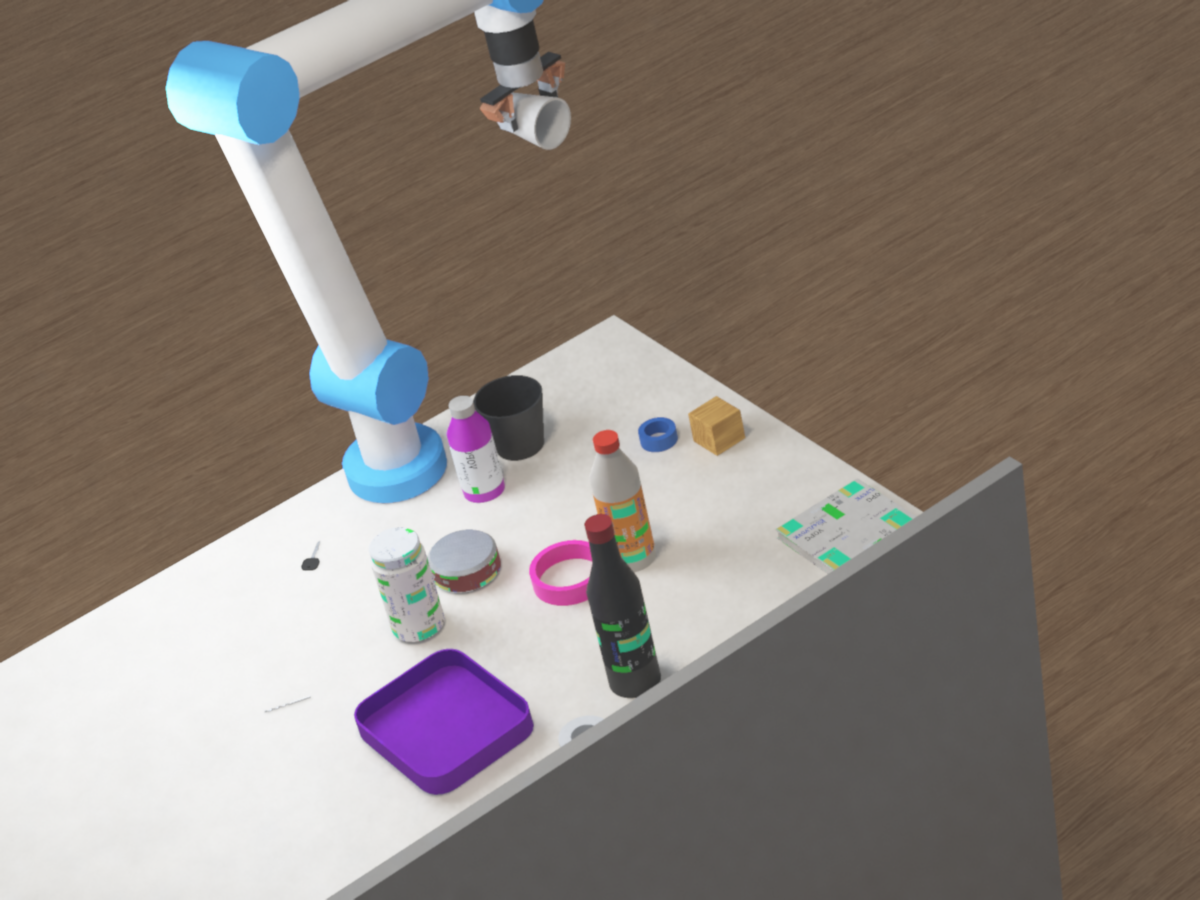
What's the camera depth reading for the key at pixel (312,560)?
About 2.93 metres.
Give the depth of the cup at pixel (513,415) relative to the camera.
About 2.96 metres.
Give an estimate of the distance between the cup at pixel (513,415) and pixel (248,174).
About 0.48 metres.
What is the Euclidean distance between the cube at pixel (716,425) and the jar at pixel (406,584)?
About 0.46 metres.
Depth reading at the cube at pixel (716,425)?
About 2.92 metres.
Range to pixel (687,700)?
About 2.42 metres.
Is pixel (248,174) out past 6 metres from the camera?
No.
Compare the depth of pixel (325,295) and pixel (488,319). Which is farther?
Pixel (488,319).
